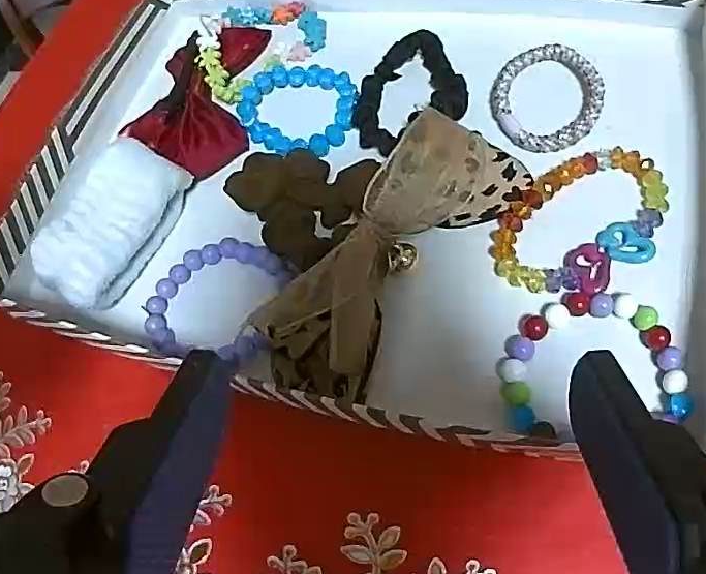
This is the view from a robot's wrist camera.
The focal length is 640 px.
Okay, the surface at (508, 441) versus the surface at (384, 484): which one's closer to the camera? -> surface at (508, 441)
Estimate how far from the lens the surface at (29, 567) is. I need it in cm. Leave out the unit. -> 7.0
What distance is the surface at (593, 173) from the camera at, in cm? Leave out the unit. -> 25.2
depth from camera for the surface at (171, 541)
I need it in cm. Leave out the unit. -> 9.2
